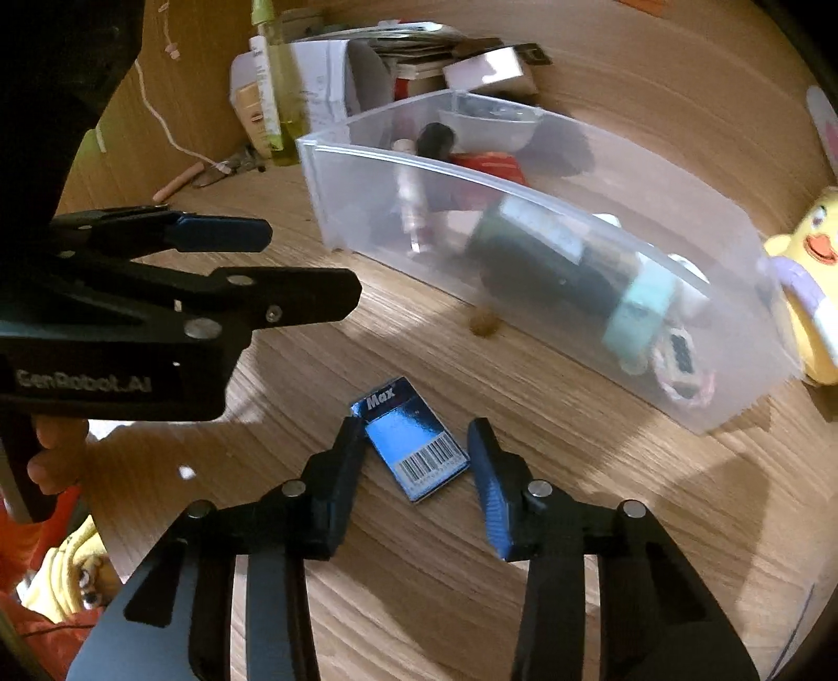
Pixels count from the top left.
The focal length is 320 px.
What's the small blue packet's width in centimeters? 2.7
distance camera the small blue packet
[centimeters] 11.9
